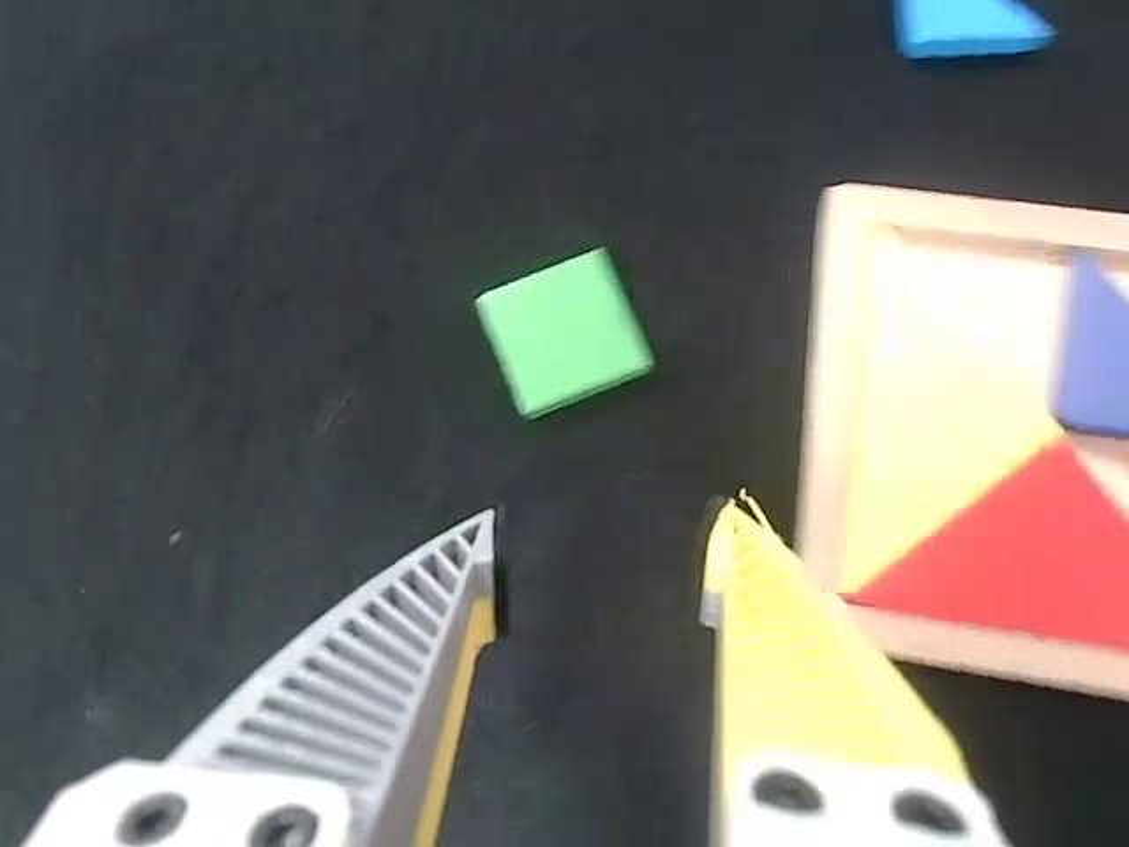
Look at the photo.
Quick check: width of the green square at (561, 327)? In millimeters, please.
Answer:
Something like 37 mm.
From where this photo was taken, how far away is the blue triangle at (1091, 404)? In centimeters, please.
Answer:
About 20.3 cm from the camera.
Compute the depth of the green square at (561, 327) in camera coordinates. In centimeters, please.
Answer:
Roughly 20.8 cm from the viewpoint.
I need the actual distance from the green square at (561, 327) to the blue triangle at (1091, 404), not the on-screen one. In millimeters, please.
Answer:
Roughly 135 mm in a straight line.
